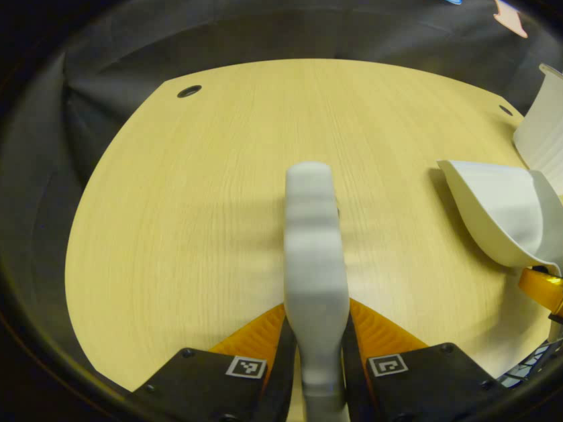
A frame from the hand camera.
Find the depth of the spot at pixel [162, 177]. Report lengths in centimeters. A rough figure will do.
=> 25
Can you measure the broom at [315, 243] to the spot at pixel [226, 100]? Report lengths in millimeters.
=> 340
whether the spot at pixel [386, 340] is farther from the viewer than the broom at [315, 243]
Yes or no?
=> No
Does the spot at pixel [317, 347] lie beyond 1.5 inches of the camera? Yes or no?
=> Yes
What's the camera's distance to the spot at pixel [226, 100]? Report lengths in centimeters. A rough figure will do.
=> 32
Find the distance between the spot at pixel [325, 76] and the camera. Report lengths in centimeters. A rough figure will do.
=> 34
